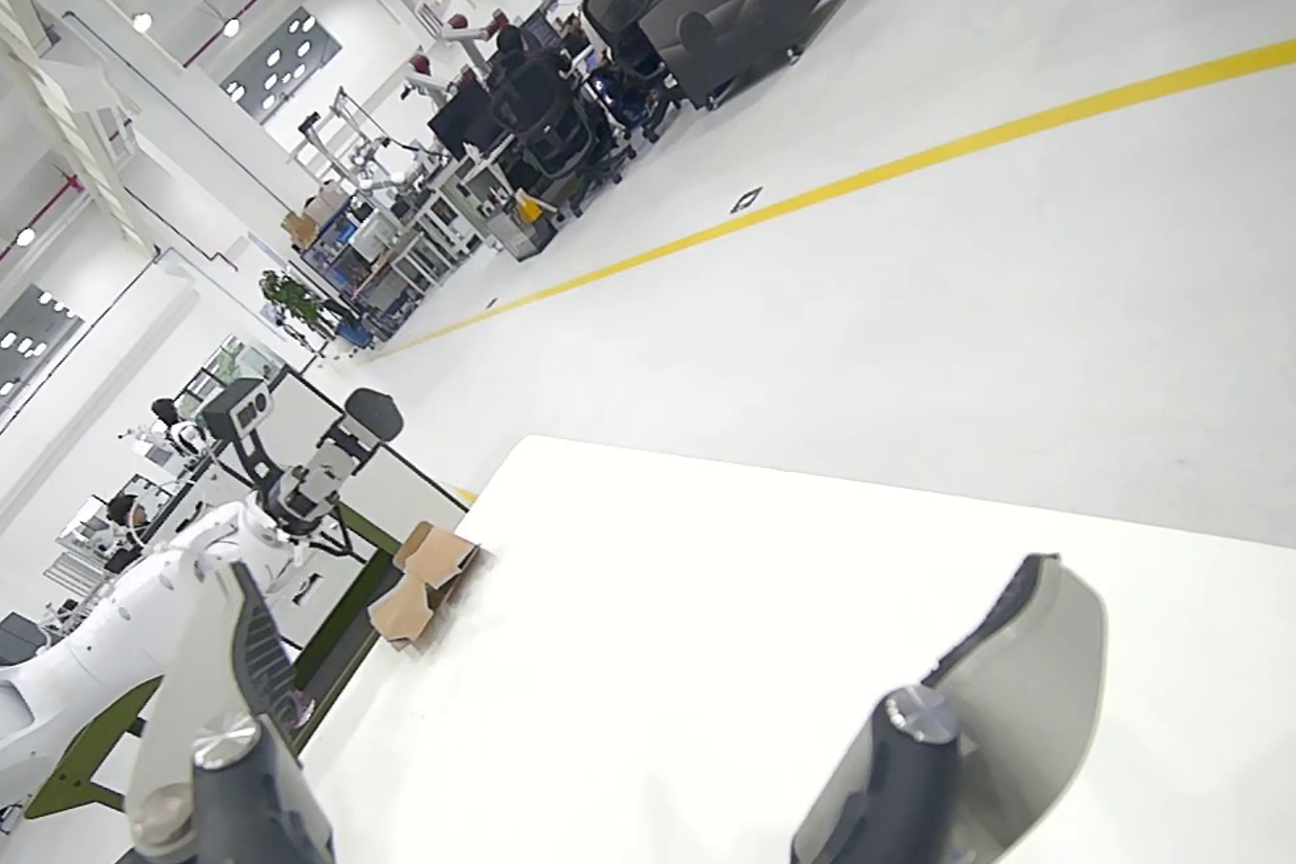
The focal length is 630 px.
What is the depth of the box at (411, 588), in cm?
73.2
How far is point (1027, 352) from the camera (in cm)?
116.7
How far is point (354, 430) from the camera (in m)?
0.588
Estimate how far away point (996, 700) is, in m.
0.078
